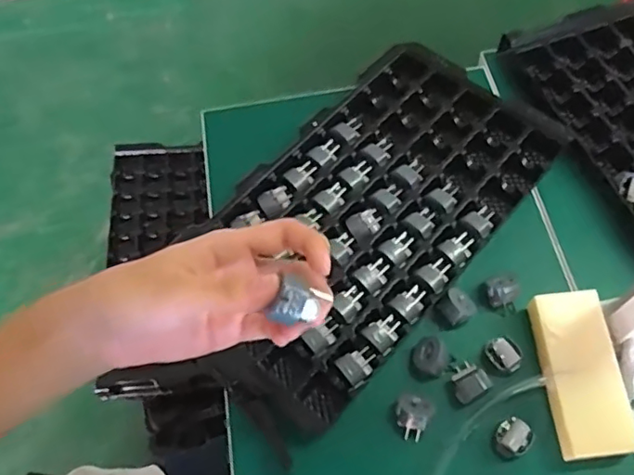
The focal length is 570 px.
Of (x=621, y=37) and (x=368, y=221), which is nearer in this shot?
(x=368, y=221)

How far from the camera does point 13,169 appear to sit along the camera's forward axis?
1.749m

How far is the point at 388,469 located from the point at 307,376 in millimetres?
91

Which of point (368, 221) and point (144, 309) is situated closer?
point (144, 309)

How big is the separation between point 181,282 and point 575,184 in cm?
36.5

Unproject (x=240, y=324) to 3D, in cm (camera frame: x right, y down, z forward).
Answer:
(-4.2, 4.8, 32.2)

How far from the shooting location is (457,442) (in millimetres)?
422

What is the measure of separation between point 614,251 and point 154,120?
1467 mm

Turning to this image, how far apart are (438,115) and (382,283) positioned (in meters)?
0.176

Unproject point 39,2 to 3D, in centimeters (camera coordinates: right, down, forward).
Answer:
(-89.0, -75.7, 190.1)

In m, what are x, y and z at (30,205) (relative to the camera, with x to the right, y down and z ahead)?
(-0.745, -0.084, 1.543)

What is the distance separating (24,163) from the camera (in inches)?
68.55

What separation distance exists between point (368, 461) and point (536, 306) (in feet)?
0.574

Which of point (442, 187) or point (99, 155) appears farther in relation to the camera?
point (99, 155)

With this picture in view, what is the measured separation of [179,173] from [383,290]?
1.730ft

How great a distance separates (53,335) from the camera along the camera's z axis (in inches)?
12.36

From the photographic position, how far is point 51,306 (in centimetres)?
31.4

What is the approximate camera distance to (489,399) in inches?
16.87

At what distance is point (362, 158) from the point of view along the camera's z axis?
52.1cm

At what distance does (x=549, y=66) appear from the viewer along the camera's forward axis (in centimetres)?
56.2

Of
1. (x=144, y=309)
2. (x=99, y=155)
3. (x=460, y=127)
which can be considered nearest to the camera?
(x=144, y=309)

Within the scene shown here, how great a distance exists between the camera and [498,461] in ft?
1.367

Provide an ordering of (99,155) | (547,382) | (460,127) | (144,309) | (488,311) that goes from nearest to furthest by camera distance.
(144,309) < (547,382) < (488,311) < (460,127) < (99,155)
